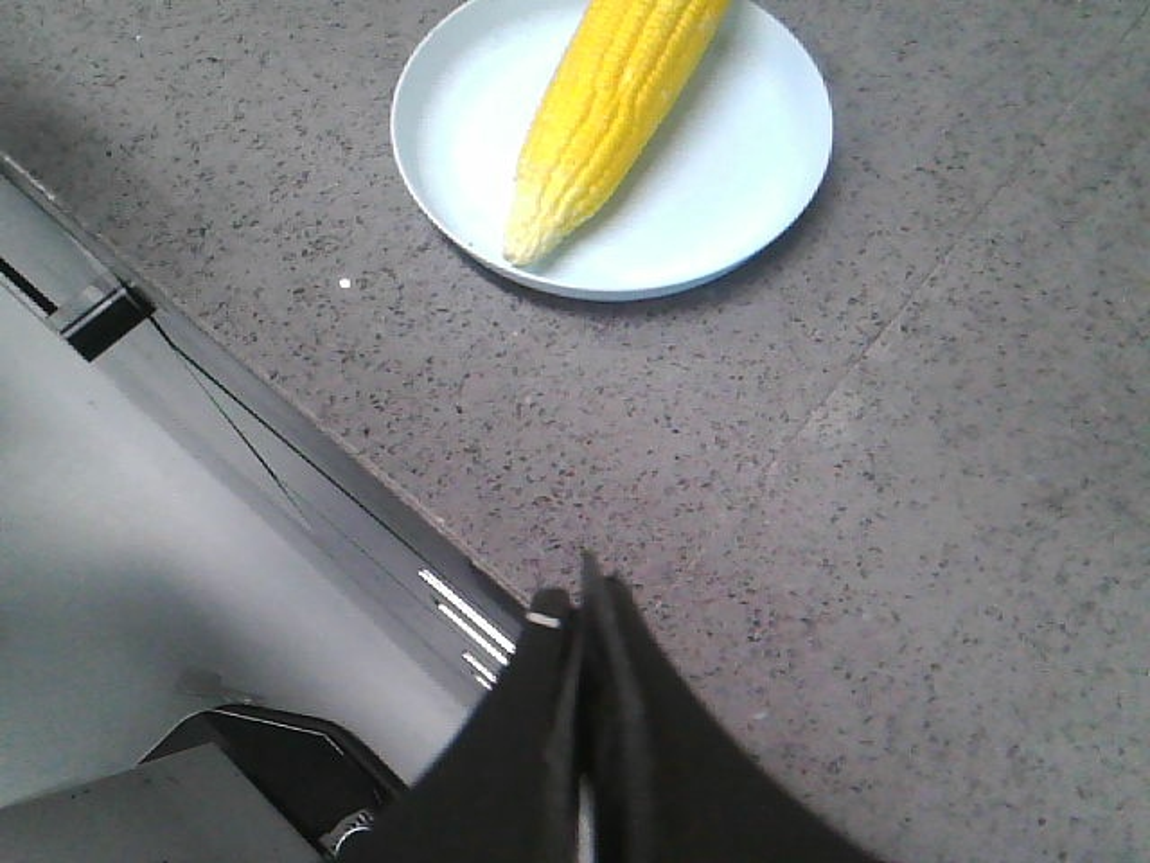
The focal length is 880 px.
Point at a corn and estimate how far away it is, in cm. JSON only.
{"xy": [629, 62], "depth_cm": 34.8}
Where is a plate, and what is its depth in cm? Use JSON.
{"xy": [732, 166], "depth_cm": 38.4}
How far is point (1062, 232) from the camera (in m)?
0.37
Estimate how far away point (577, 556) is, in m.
0.30
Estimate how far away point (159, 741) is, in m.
1.09
